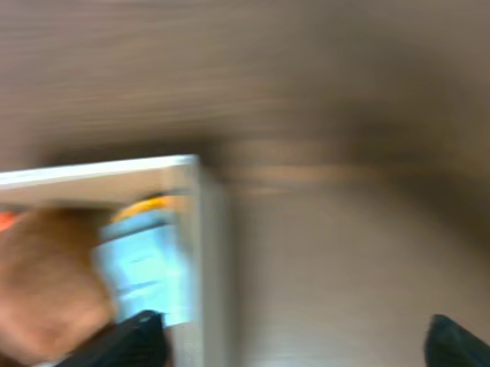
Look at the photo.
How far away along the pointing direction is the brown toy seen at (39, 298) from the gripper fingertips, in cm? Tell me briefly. About 11.7 centimetres.
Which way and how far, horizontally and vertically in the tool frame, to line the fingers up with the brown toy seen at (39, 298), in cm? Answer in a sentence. It's 16.1 centimetres left and 8.0 centimetres down.
